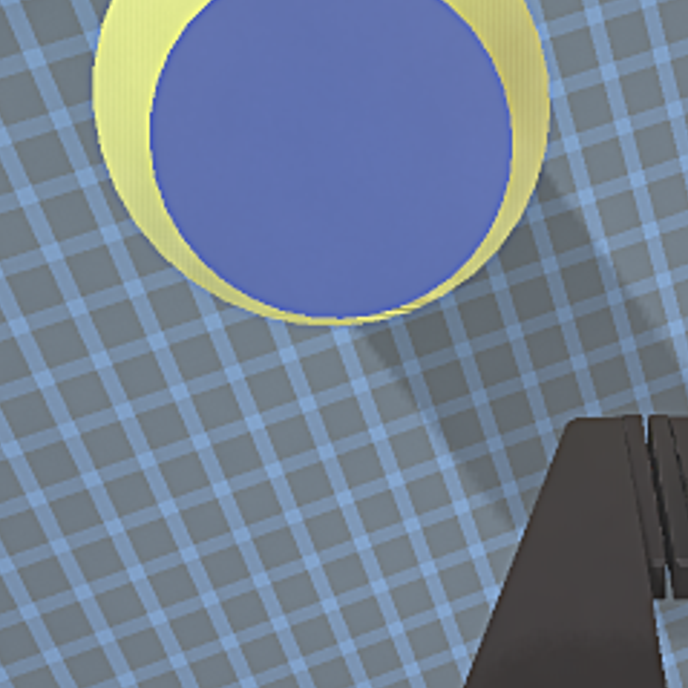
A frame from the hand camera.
1. Let me know the depth of the spot at pixel (634, 142). Measure in cm. Format: JSON
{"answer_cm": 23.6}
2. What's the as-the-crow-flies distance from the spot at pixel (90, 447) to the bottle located at (320, 96) in cm? Format: JSON
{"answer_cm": 18.4}
3. Could you check if the bottle located at (320, 96) is closer to the camera than 4 cm? Format: JSON
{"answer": false}
4. Distance of the spot at pixel (96, 436) from the lens in cm? Format: JSON
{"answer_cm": 25.4}
5. Checking: how far is the spot at pixel (56, 4) from my camera right now in cm? Format: JSON
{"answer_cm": 22.7}
